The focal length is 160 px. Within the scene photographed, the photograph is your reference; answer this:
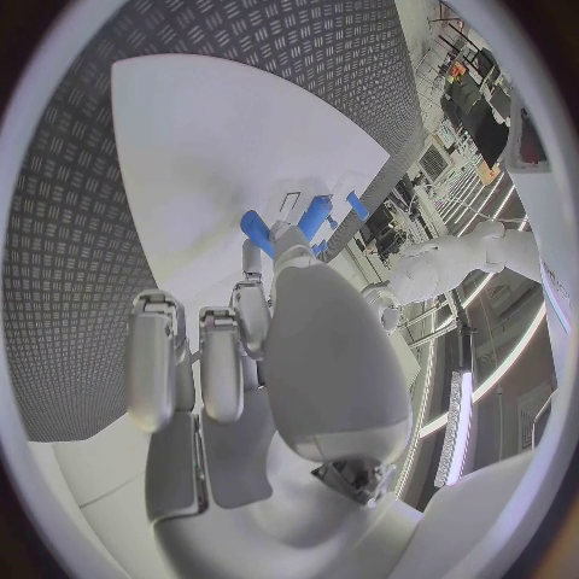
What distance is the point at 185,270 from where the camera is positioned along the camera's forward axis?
0.426 feet

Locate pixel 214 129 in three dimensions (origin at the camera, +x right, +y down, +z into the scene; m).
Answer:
(-0.037, -0.068, 0.066)

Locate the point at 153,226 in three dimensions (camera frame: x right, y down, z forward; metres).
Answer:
(-0.080, -0.031, 0.079)

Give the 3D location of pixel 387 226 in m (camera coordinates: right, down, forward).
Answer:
(1.102, -0.537, 1.466)

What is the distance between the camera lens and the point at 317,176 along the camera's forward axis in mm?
160

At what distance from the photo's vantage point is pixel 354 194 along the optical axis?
9.38 inches

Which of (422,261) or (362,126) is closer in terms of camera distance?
(362,126)

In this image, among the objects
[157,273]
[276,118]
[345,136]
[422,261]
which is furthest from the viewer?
[422,261]

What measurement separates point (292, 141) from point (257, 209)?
5.7 cm

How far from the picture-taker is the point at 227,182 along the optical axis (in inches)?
3.86

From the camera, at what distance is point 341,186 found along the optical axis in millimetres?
211

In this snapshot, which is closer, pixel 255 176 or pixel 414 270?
pixel 255 176

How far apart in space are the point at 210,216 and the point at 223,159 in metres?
0.04

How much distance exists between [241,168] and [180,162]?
1.67 inches

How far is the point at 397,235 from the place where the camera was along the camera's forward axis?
1.46 metres

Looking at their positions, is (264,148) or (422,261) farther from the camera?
(422,261)

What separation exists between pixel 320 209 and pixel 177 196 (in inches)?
5.17

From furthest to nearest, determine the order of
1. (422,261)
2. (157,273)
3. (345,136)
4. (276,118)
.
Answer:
(422,261)
(345,136)
(157,273)
(276,118)

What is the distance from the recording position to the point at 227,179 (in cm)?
9.6

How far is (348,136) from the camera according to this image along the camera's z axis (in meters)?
0.14

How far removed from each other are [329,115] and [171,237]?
145 mm

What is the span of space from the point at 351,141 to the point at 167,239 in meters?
0.20

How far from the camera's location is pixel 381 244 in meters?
1.59
